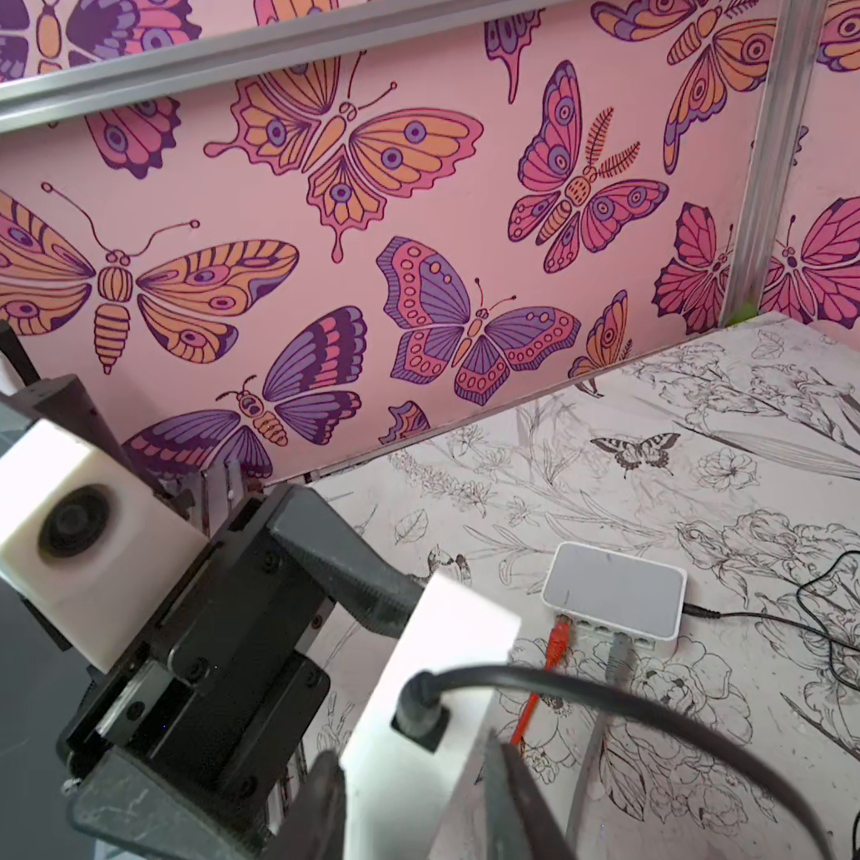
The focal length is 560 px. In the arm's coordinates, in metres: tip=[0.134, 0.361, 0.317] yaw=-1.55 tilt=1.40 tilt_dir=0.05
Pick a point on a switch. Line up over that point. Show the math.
Switch: at (407, 794)
Spot straight below the gripper: (422, 830)
Error right in the image ≈ -0.002 m
Error up in the image ≈ 0.005 m
Image right, in the arm's axes = (cos(yaw), sin(yaw)) = (cos(-1.55), sin(-1.55)) = (0.021, -1.000)
Image up, in the arm's axes = (-sin(yaw), cos(yaw)) = (1.000, 0.021)
Move = error right * image right + error up * image up = -0.002 * (0.021, -1.000) + 0.005 * (1.000, 0.021) = (0.005, 0.002) m
Target = tip + move = (0.134, 0.361) + (0.005, 0.002) = (0.139, 0.363) m
Length of the move = sqrt(0.005^2 + 0.002^2) = 0.005 m
Lined up before moving (within 0.02 m)? 0.005 < 0.02, so yes
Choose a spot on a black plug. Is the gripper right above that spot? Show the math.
Black plug: at (420, 707)
Spot straight below the gripper: (422, 830)
Error right in the image ≈ 0.002 m
Error up in the image ≈ 0.016 m
Image right, in the arm's axes = (cos(yaw), sin(yaw)) = (cos(-1.55), sin(-1.55)) = (0.021, -1.000)
Image up, in the arm's axes = (-sin(yaw), cos(yaw)) = (1.000, 0.021)
Move = error right * image right + error up * image up = 0.002 * (0.021, -1.000) + 0.016 * (1.000, 0.021) = (0.016, -0.002) m
Target = tip + move = (0.134, 0.361) + (0.016, -0.002) = (0.150, 0.359) m
Length of the move = sqrt(0.016^2 + (-0.002)^2) = 0.016 m
Lined up (within 0.02 m)? 0.016 < 0.02, so yes
